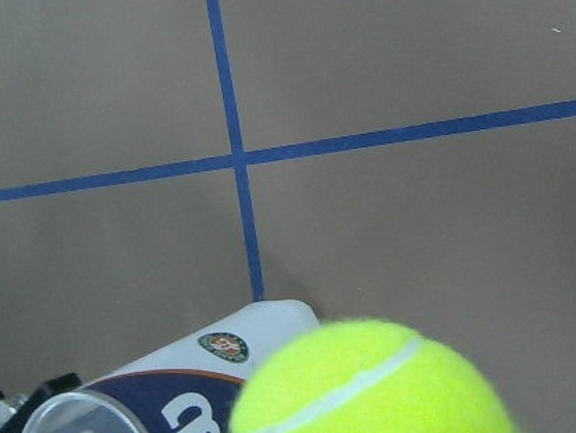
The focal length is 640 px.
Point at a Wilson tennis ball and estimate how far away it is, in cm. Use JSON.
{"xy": [361, 393], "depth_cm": 12.6}
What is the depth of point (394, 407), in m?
0.124
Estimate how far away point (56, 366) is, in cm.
54.4
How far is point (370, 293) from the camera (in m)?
0.450
